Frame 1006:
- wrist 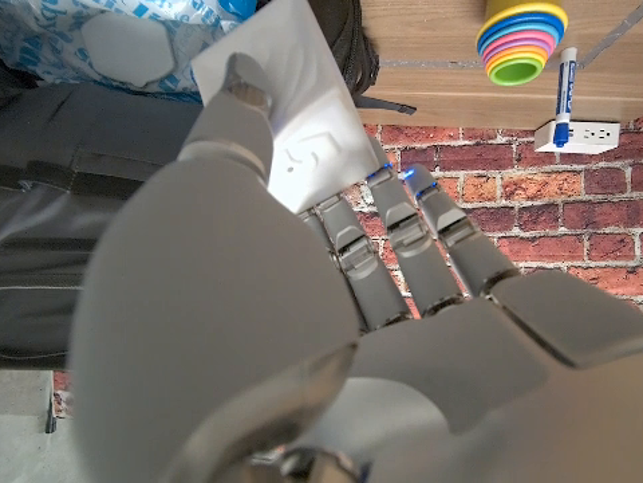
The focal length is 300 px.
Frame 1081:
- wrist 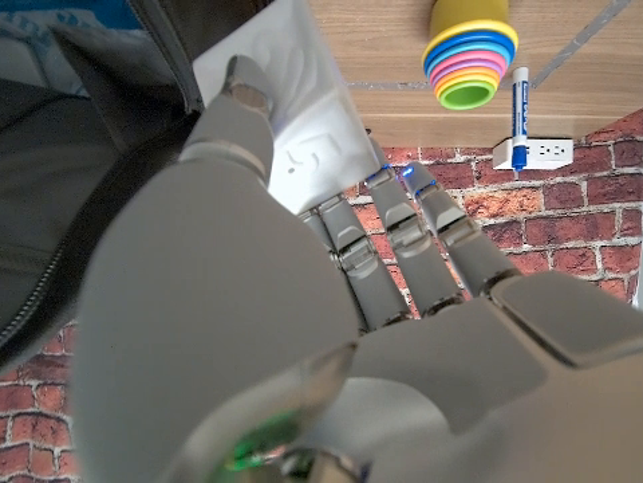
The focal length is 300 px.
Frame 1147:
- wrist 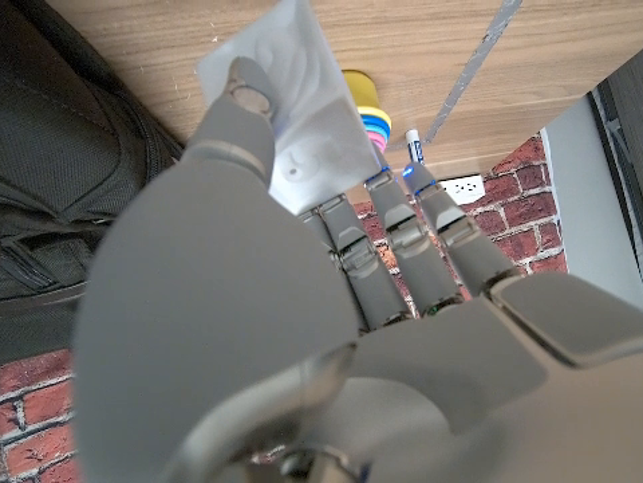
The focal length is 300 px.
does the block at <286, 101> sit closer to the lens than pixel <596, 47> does yep
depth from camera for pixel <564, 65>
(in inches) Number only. 12.7
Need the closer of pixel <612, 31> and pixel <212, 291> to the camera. pixel <212, 291>
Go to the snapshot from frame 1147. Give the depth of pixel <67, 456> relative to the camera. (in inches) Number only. 25.5
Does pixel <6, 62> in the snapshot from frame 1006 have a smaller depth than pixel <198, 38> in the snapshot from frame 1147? nope
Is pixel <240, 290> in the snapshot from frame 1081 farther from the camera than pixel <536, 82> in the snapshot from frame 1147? nope
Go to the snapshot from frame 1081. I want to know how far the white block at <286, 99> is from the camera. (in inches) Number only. 4.8
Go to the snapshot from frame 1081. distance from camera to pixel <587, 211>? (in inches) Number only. 23.8
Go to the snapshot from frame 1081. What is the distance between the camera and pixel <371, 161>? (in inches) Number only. 5.4
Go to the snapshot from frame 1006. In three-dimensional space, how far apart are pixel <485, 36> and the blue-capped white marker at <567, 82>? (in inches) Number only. 7.1
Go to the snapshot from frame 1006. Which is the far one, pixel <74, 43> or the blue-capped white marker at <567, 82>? blue-capped white marker at <567, 82>
